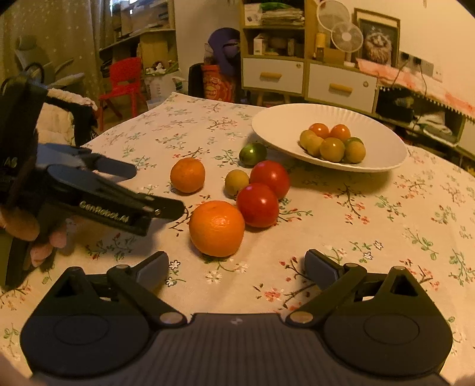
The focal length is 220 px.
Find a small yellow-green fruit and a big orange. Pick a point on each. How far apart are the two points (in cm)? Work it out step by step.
Small yellow-green fruit: pixel (236, 180), depth ≈ 21.0 cm
Big orange: pixel (216, 224), depth ≈ 14.9 cm
Gap in the image plane ≈ 3.8 cm
Depth gap = 21.0 - 14.9 = 6.1 cm
Distance = √(gap in the image plane² + depth gap²) = √(3.8² + 6.1²) = 7.2 cm
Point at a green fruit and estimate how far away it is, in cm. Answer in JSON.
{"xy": [332, 148], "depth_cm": 21.8}
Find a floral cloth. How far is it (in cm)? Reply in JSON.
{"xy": [411, 216], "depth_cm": 17.8}
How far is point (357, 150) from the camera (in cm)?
22.1
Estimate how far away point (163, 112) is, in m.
0.458
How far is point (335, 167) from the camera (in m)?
0.186
